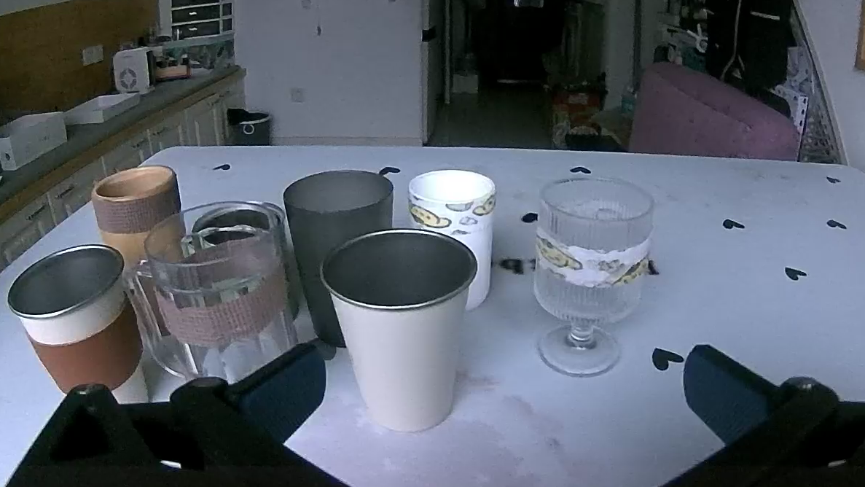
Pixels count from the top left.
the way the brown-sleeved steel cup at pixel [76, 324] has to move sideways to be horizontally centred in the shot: right.
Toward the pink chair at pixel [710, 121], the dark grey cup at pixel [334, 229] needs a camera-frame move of 56 cm right, 22 cm up and 81 cm forward.
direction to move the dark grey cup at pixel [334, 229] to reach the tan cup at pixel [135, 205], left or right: left
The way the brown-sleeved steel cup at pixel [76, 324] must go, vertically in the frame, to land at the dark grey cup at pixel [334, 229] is up.
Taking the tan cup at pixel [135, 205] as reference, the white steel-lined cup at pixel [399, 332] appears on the right side in the photo.
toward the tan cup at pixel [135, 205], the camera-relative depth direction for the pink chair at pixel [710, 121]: closer
